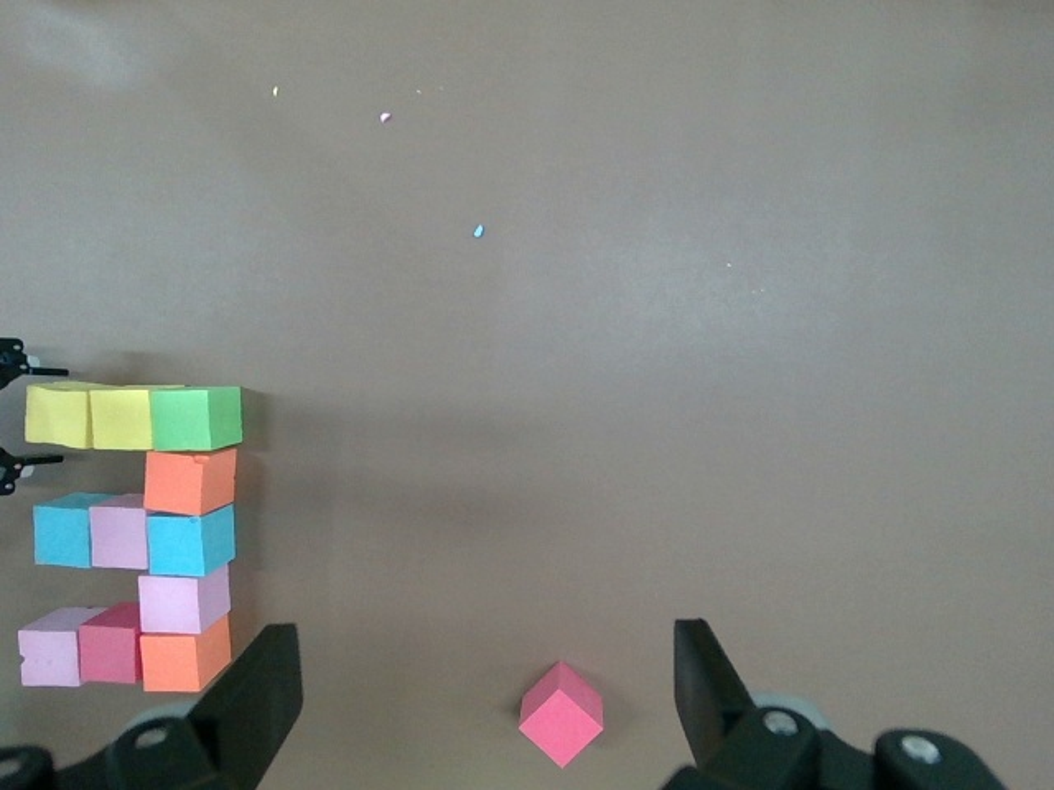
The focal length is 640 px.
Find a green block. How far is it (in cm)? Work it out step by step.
Pixel: (195, 418)
Opposite edges: (196, 387), (196, 450)
Span in pixels = 450 - 387 = 63 px
Real span ~ 6.1 cm
Depth = focal length * real span / span in pixels = 640 * 6.1 / 63 = 62.0 cm
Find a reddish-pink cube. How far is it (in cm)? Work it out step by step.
Pixel: (107, 641)
Opposite edges: (109, 609), (109, 682)
Span in pixels = 682 - 609 = 73 px
Real span ~ 7.3 cm
Depth = focal length * real span / span in pixels = 640 * 7.3 / 73 = 64.0 cm
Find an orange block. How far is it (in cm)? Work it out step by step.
Pixel: (181, 662)
Opposite edges: (184, 635), (189, 692)
Span in pixels = sqrt((189 - 184)**2 + (692 - 635)**2) = 57 px
Real span ~ 6.1 cm
Depth = focal length * real span / span in pixels = 640 * 6.1 / 57 = 68.5 cm
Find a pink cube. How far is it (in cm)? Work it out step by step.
Pixel: (562, 711)
Opposite edges: (534, 743), (588, 685)
Span in pixels = sqrt((588 - 534)**2 + (743 - 685)**2) = 79 px
Real span ~ 7.6 cm
Depth = focal length * real span / span in pixels = 640 * 7.6 / 79 = 61.6 cm
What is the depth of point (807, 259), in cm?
61.7
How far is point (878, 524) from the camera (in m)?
0.635
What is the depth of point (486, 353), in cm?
65.1
